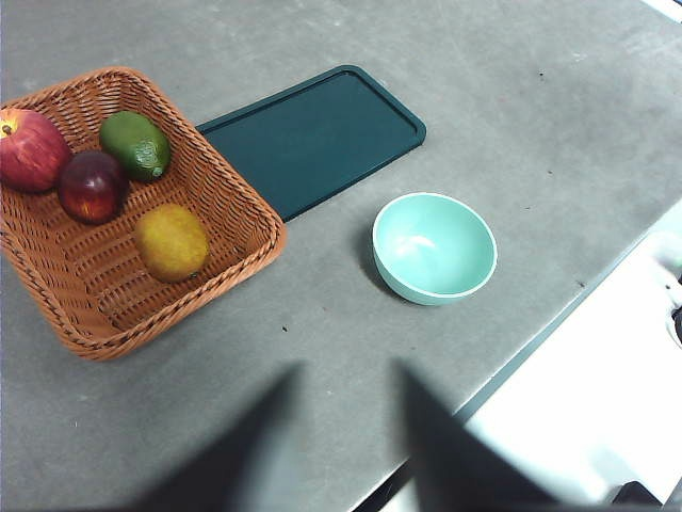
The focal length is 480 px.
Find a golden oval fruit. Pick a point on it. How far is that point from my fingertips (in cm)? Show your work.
Where the fingertips would meet: pixel (353, 372), depth ≈ 12.3 cm
Golden oval fruit: pixel (172, 241), depth ≈ 41.6 cm
Forward = object depth - fingertip depth = 41.6 - 12.3 = 29.3 cm
Right of the fingertips ≈ -15.3 cm
Down from the fingertips ≈ -4.2 cm
Distance = √(forward² + right² + down²) = √(29.3² + (-15.3)² + (-4.2)²) = 33.3 cm
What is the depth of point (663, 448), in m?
0.436
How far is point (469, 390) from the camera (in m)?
0.440
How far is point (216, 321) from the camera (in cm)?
44.2
